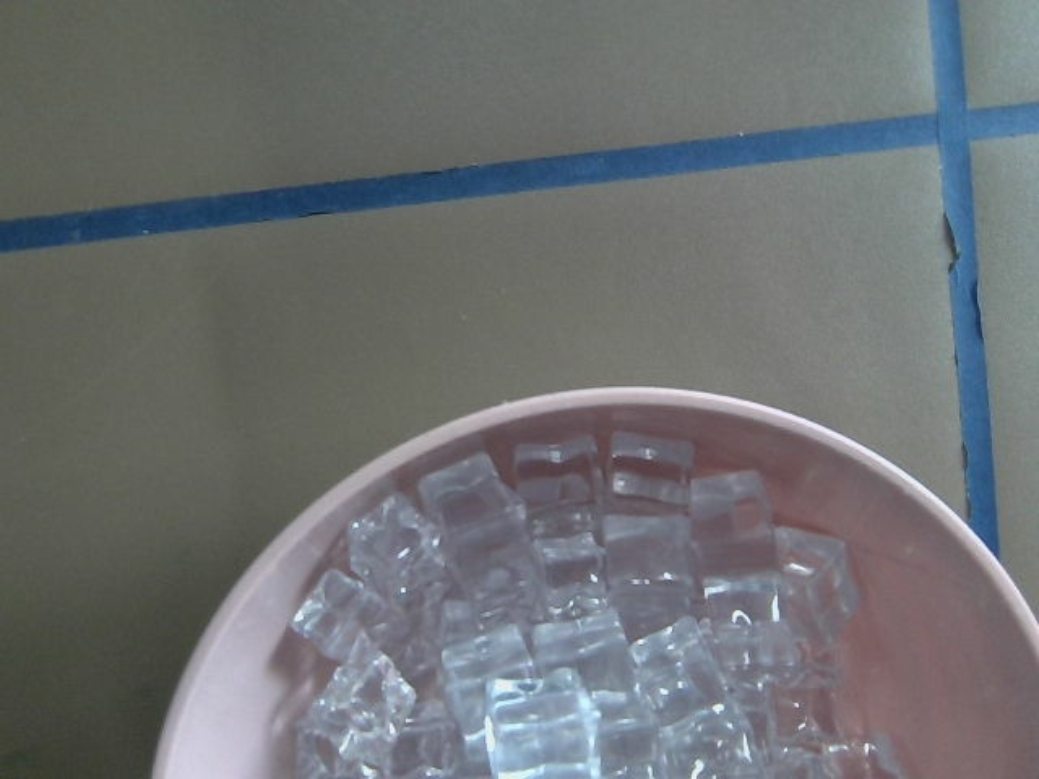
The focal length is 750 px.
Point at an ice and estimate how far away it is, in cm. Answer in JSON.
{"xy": [543, 721], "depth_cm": 20.0}
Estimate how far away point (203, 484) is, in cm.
25.0
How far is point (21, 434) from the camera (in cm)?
24.8
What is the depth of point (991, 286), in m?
0.252
